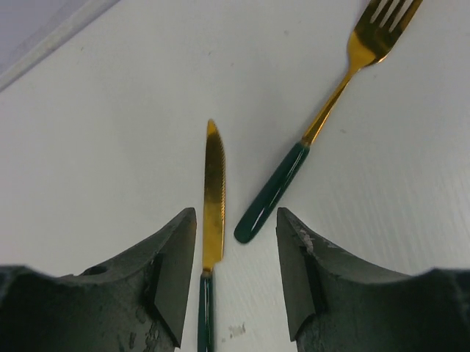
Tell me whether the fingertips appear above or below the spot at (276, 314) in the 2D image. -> above
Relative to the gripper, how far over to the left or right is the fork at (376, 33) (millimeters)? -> right by 79 millimeters
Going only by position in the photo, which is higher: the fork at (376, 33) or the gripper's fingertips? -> the fork at (376, 33)
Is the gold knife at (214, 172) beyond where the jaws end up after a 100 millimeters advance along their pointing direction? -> no
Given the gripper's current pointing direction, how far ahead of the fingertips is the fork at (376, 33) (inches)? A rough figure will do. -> 3 inches
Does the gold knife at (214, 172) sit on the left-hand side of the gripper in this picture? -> yes
